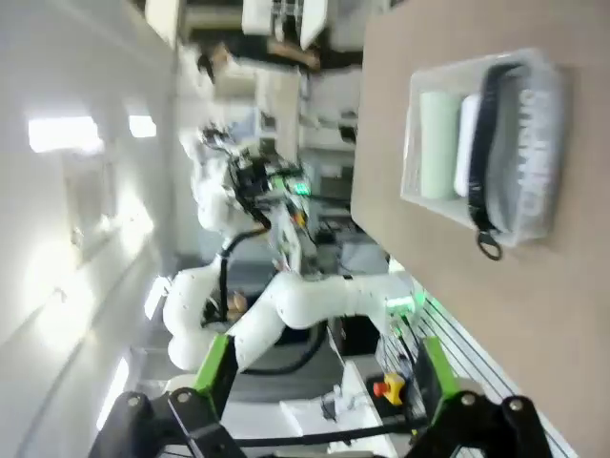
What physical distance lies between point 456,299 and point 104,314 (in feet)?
9.99

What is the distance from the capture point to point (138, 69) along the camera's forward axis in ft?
11.30

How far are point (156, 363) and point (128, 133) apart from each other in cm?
261.7

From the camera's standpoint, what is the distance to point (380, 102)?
2.678 feet

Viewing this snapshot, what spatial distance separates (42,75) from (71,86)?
414 millimetres

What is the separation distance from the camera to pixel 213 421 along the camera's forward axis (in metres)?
0.09

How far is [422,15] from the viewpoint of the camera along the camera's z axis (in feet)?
1.89

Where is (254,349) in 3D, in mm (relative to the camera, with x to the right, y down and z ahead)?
(-132, 298, 873)

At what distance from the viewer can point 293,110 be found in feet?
6.91

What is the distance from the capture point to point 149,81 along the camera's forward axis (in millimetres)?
3834

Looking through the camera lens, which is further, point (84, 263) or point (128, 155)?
point (128, 155)

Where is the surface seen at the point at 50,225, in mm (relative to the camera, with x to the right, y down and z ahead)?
(-1753, -75, 1921)

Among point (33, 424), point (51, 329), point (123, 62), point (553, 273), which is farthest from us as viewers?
point (123, 62)

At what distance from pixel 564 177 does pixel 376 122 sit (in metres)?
0.61

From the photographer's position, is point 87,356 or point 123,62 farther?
point 123,62

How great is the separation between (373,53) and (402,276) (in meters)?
0.63

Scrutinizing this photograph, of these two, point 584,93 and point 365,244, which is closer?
point 584,93

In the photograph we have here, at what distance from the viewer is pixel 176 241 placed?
569.4 centimetres

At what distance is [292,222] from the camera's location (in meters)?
2.63

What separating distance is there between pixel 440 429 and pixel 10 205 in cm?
224.9

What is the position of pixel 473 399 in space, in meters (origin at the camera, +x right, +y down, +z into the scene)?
(0.052, 0.050, 0.090)

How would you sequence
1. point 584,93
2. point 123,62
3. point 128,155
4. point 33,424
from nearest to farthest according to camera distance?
point 584,93 < point 33,424 < point 123,62 < point 128,155

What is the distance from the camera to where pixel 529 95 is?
280mm
